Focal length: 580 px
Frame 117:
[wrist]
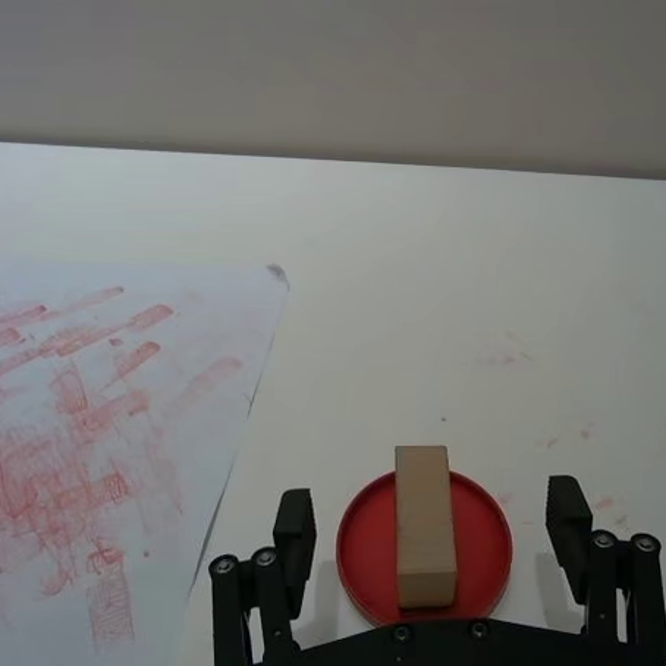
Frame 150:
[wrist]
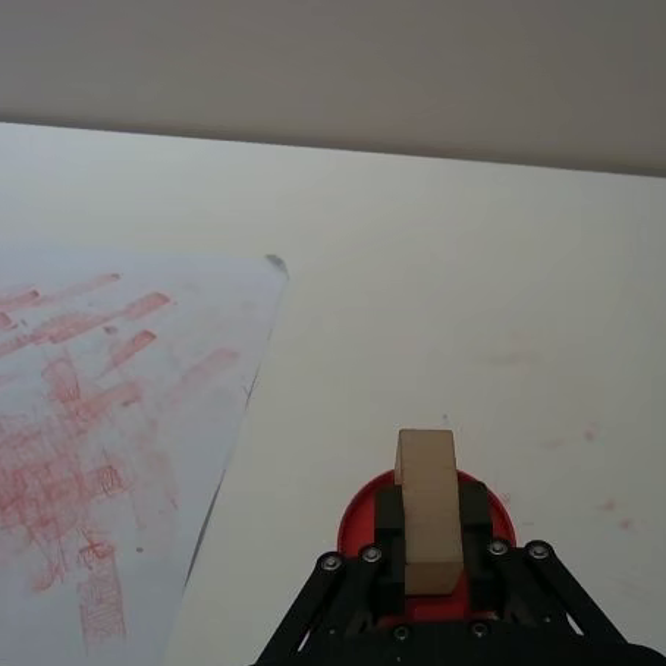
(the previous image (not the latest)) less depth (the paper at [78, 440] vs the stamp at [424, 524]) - the stamp
